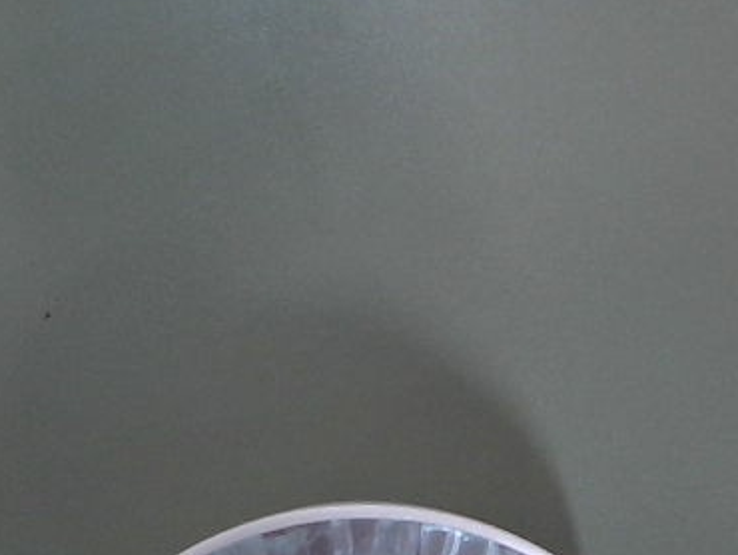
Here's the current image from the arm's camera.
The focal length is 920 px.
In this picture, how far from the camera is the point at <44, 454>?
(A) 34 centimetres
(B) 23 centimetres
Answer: A
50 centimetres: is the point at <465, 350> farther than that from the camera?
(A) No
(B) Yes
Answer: A
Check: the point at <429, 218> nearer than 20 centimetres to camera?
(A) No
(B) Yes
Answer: A
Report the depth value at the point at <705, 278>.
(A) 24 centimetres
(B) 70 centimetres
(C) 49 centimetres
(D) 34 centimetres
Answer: D
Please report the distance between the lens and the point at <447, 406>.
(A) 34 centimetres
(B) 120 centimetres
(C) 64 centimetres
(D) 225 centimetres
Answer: A
